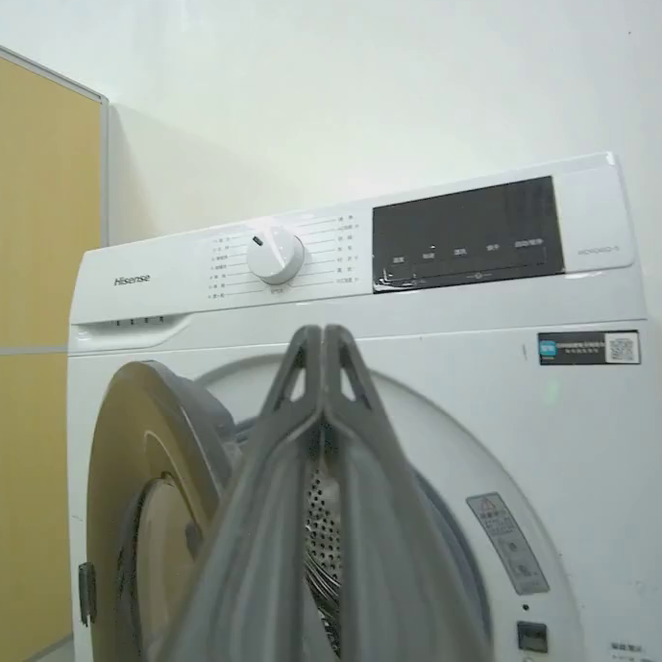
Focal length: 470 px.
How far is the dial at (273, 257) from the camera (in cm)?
45.3
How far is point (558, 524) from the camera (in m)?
0.345
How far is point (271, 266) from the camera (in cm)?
45.7
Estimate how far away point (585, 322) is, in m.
0.341
